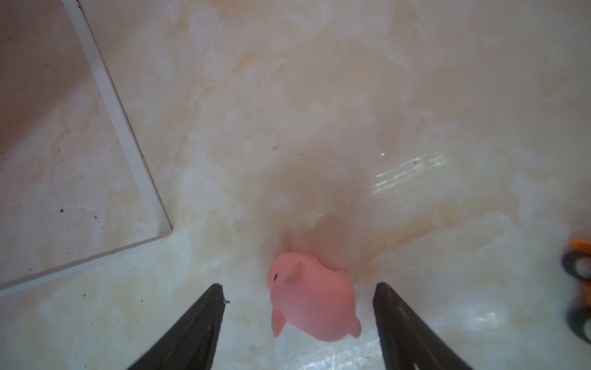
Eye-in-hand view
> Exercise: find the lateral displacement from the fingertips to the pink pig. No need to be exact. Write numbers in words.
Right seven millimetres
> What depth would a depth sensor at the camera report for the pink pig? No need to be exact. Write numbers in words.
Ninety-four millimetres
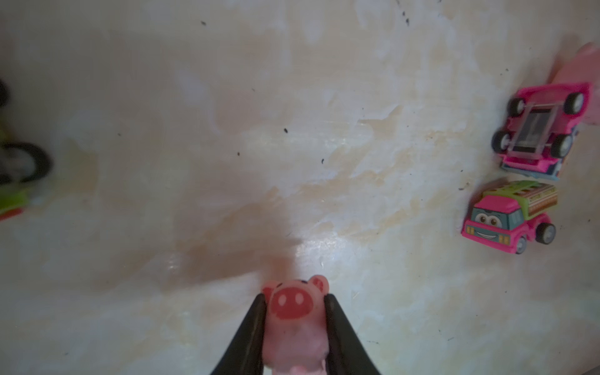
> What depth would a depth sensor at the camera report for the pig located at x=294, y=340? No need to be exact. Write numbers in words.
Seventy-two millimetres
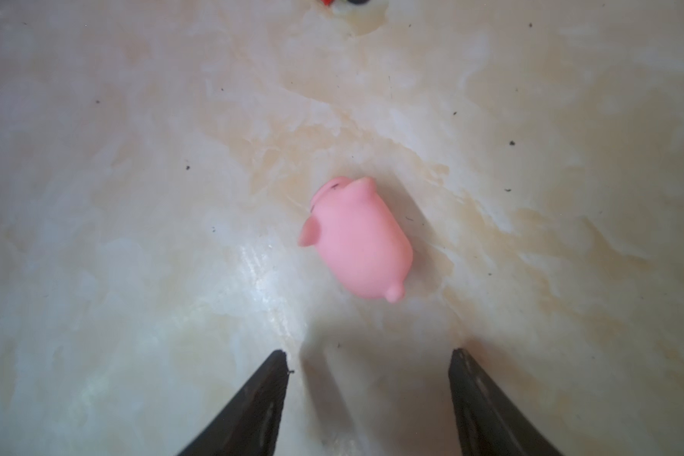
> What depth would a depth sensor at the camera report for the pink pig? No need to be exact. Write numbers in words.
Eighty-eight millimetres
